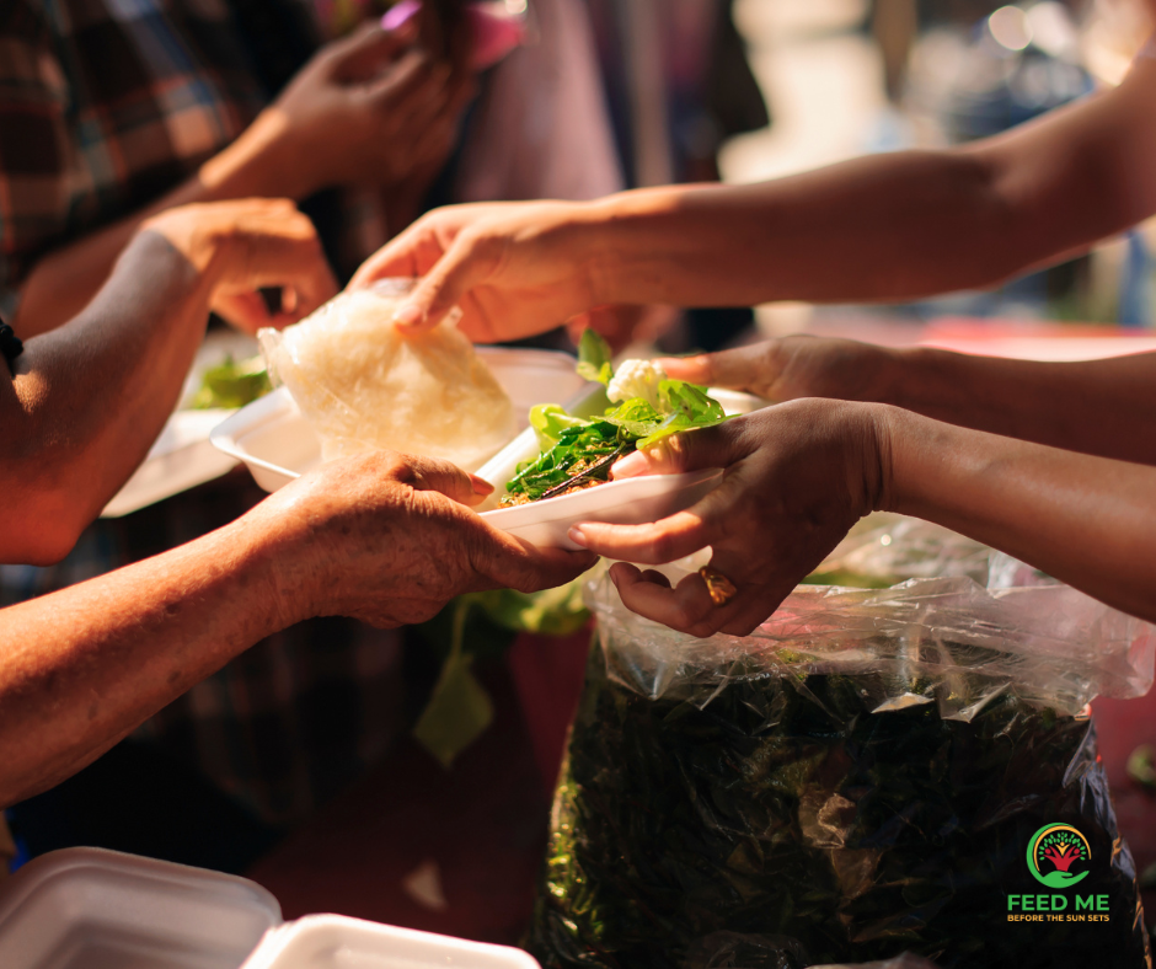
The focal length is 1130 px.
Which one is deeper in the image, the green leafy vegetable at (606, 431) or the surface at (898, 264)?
The surface at (898, 264)
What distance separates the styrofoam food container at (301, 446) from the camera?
60.2 cm
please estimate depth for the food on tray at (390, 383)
56.6 cm
